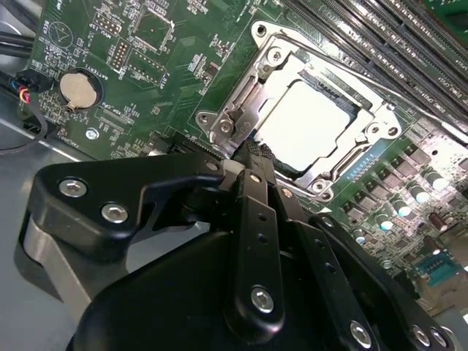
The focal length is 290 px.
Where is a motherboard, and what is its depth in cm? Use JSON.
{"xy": [213, 74], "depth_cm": 15.5}
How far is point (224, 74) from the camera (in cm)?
15.5
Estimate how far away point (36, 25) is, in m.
0.158
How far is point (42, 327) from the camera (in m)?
0.235
